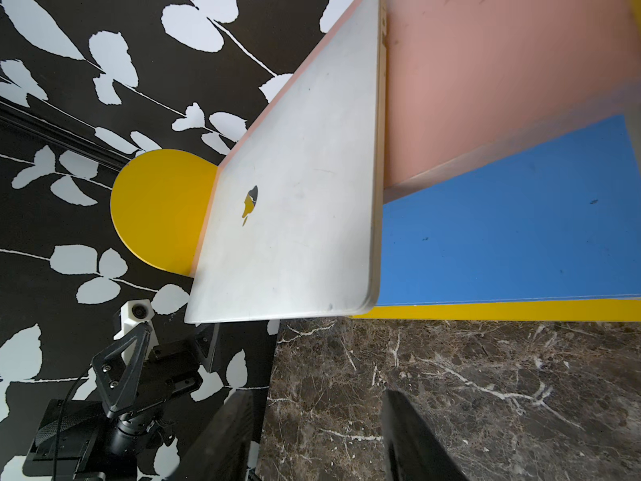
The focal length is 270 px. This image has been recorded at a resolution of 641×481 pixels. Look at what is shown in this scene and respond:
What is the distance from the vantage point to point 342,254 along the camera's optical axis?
0.136m

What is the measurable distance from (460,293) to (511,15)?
1.015 feet

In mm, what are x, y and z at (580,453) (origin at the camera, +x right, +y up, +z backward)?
(320, -245, -334)

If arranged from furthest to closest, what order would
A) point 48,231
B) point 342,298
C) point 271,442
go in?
point 271,442
point 48,231
point 342,298

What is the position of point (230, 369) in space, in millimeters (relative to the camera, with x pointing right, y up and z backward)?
(-280, -377, -823)

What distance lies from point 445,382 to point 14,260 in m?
0.926

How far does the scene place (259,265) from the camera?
210 mm

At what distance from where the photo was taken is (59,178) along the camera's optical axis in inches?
25.70

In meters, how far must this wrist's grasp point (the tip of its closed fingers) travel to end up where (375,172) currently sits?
0.099

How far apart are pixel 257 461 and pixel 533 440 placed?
0.738 metres

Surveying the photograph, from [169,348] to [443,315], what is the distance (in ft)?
1.503

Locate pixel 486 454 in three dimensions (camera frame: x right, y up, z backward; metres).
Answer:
(0.246, -0.296, -0.399)

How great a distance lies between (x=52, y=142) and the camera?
65.4 cm

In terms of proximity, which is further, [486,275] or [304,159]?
[486,275]

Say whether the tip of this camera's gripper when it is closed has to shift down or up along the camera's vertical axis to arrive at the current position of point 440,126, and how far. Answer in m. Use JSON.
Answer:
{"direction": "up", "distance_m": 0.102}

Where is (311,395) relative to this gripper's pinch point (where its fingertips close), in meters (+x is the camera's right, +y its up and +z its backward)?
(-0.024, -0.331, -0.612)

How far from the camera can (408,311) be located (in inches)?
22.07

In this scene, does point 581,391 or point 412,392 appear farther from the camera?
point 412,392

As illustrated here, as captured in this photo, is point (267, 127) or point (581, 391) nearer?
point (267, 127)

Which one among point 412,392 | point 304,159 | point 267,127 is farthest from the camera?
point 412,392

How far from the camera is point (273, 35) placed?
0.393m

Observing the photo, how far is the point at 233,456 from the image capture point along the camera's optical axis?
7.4 centimetres

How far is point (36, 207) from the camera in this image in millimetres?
616

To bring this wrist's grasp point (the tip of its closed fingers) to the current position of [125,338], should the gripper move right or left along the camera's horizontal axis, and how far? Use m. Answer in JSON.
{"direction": "left", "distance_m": 0.203}

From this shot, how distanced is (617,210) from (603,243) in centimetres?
3.3

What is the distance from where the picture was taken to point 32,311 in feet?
1.899

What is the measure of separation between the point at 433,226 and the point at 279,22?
1.153 feet
